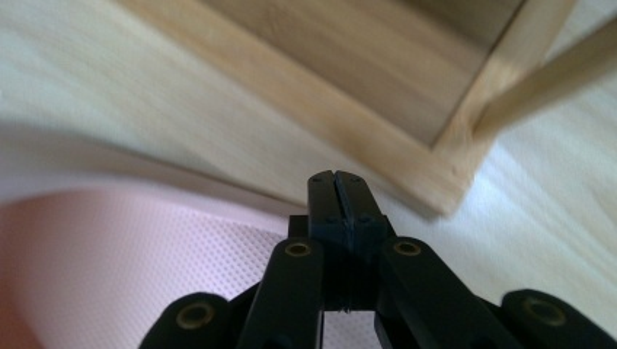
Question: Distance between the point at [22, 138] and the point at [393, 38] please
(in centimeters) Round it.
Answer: 18

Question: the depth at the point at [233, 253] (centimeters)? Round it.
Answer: 12

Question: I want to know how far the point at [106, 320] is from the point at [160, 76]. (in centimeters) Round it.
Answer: 11

